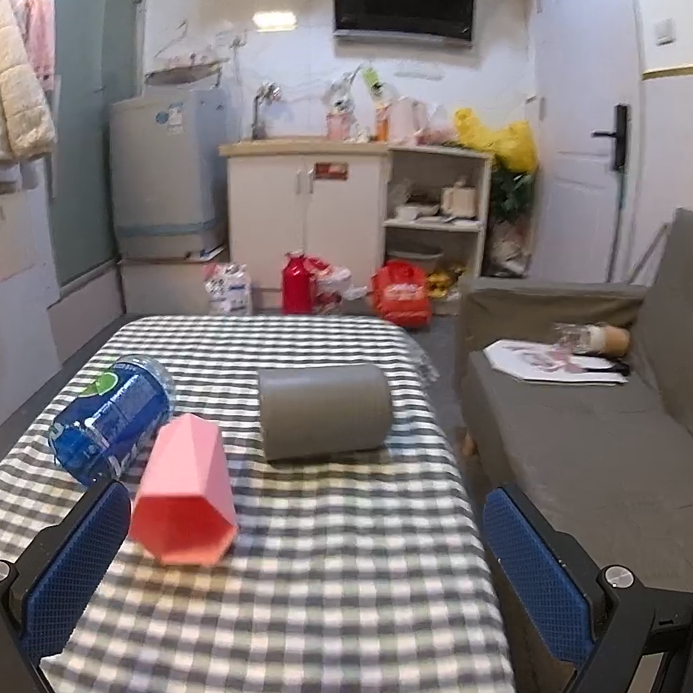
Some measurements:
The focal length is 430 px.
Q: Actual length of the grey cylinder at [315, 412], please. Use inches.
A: roughly 3.8 inches
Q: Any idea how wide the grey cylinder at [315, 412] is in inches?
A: roughly 2.6 inches
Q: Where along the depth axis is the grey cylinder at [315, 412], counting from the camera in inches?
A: roughly 11.9 inches
